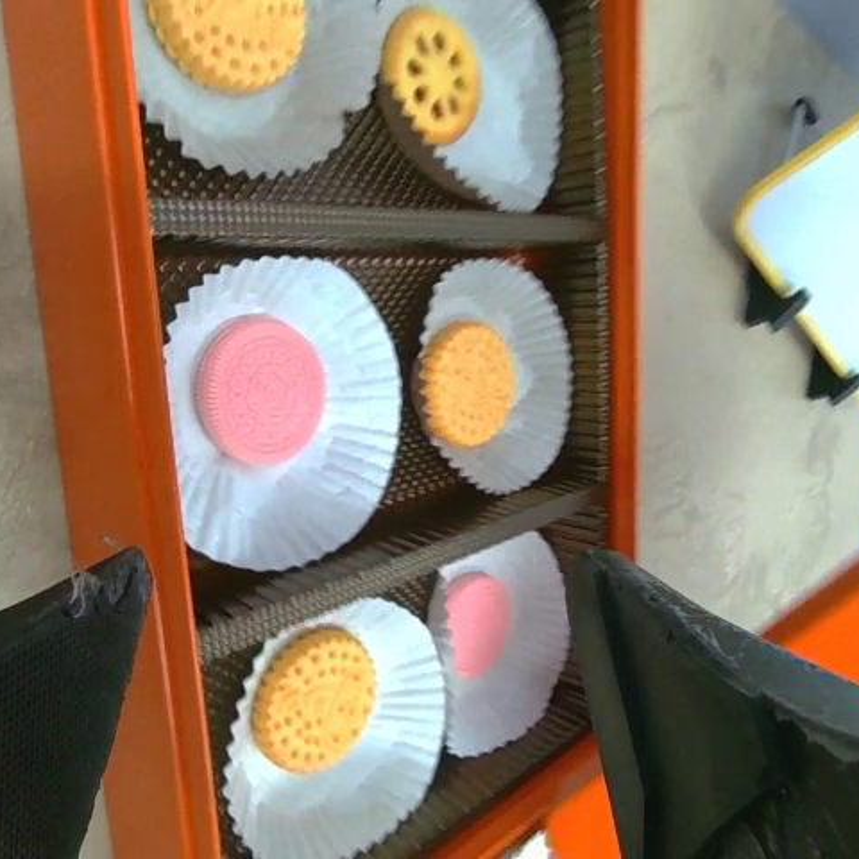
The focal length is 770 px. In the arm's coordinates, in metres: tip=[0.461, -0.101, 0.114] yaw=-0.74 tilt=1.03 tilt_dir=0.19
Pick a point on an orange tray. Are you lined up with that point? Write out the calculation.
Orange tray: pixel (95, 156)
Spot straight below the gripper: (172, 512)
Gap right in the image ≈ -0.030 m
Gap up in the image ≈ 0.082 m
Image right, in the arm's axes = (cos(yaw), sin(yaw)) = (cos(-0.74), sin(-0.74)) = (0.738, -0.674)
Image up, in the arm's axes = (-sin(yaw), cos(yaw)) = (0.674, 0.738)
Move = gap right * image right + gap up * image up = -0.030 * (0.738, -0.674) + 0.082 * (0.674, 0.738) = (0.033, 0.081) m
New position = tip + move = (0.461, -0.101) + (0.033, 0.081) = (0.494, -0.020) m
Distance to move = sqrt(0.033^2 + 0.081^2) = 0.087 m
Lined up (within 0.02 m)? 0.087 >= 0.02, so no
